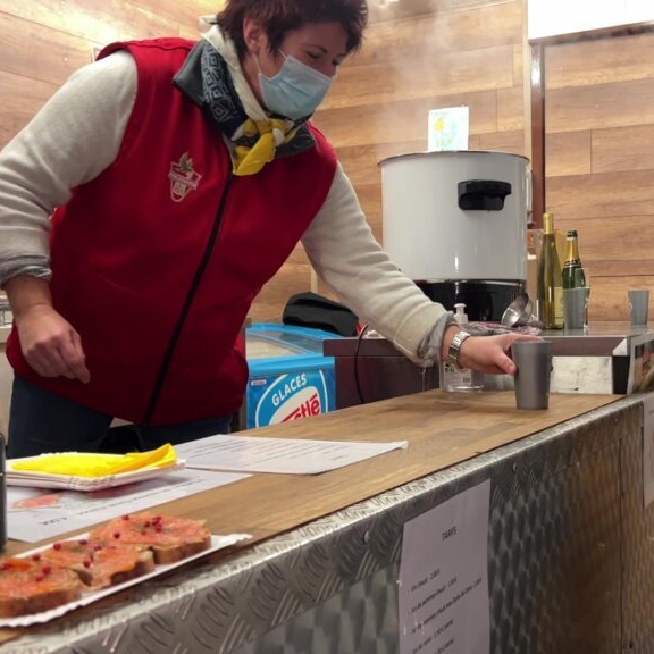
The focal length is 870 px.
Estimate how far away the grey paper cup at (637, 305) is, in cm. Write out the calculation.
Edges: (639, 289), (639, 325)
True size: about 10.0 cm
Size in the image = 325 - 289 = 36 px
Depth = focal length * true size / size in the image = 870 * 10.0 / 36 = 241.7 cm
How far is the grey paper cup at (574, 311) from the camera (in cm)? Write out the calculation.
Edges: (575, 287), (577, 329)
True size: about 10.4 cm
Size in the image = sqrt((577 - 575)^2 + (329 - 287)^2) = 42 px
Depth = focal length * true size / size in the image = 870 * 10.4 / 42 = 215.4 cm
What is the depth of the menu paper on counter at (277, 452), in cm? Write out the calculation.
Edges: (175, 447), (383, 454)
True size: about 23.3 cm
Size in the image = sqrt((383 - 175)^2 + (454 - 447)^2) = 208 px
Depth = focal length * true size / size in the image = 870 * 23.3 / 208 = 97.5 cm
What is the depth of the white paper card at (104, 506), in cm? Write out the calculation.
Edges: (6, 500), (249, 476)
True size: about 20.7 cm
Size in the image = sqrt((249 - 6)^2 + (500 - 476)^2) = 244 px
Depth = focal length * true size / size in the image = 870 * 20.7 / 244 = 73.8 cm
